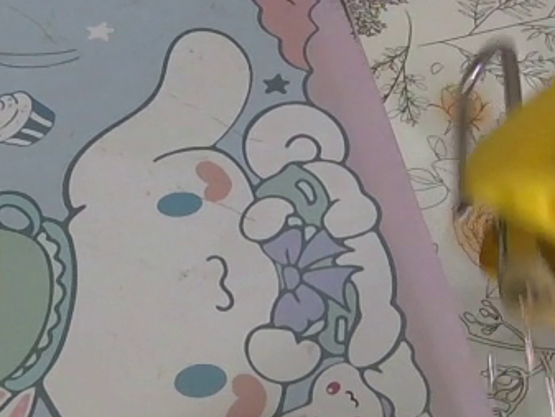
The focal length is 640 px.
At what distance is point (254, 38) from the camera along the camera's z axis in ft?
0.488

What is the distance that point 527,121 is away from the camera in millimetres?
130

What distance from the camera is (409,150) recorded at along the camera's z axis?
0.754 ft

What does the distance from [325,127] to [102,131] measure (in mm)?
45

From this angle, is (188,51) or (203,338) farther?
(188,51)

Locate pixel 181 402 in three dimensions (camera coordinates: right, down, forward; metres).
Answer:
(-0.016, 0.032, 0.104)

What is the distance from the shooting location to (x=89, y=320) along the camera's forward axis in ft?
0.360

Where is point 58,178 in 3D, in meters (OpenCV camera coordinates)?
(-0.042, -0.006, 0.124)

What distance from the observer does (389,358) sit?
10.9cm

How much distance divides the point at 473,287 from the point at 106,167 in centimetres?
12.5

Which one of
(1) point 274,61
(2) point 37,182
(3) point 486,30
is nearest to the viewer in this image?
(2) point 37,182

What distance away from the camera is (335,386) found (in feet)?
0.349

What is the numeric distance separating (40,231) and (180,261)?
1.02 inches

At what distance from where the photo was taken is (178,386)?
4.16 inches

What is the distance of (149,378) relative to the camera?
0.106 metres

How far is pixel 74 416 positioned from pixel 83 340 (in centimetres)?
1.3

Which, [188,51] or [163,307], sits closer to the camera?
[163,307]

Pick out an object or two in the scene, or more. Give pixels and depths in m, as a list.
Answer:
- pastel tin box [93,216]: 0.120 m
- shackle [485,84]: 0.252 m
- slim silver key [522,290]: 0.154 m
